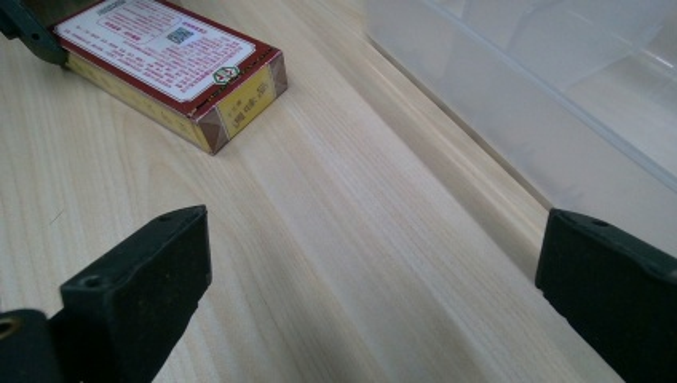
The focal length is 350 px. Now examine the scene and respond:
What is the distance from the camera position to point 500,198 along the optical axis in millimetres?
154

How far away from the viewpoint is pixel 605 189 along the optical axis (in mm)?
118

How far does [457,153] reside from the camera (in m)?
0.167

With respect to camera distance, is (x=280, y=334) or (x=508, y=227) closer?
(x=280, y=334)

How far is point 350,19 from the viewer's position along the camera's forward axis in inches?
8.97

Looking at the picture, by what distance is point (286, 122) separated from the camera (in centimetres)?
18.0

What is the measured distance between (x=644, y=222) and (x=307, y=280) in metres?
0.116

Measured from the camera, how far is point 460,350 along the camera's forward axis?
0.121 m

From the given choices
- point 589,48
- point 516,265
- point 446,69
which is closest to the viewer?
point 516,265

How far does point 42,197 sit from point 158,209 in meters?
0.056

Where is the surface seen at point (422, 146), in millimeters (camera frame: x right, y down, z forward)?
(41, -22, 170)

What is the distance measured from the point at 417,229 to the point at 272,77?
104 millimetres

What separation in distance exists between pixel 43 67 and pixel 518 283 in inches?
10.95

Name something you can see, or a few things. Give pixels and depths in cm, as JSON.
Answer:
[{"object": "bin", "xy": [550, 104], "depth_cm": 11.9}]

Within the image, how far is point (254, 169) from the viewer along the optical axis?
6.44 inches

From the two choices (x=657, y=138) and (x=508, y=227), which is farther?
(x=657, y=138)

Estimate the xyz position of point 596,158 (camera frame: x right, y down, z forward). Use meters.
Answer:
(0.086, -0.011, 0.115)

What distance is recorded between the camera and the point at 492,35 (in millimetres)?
158
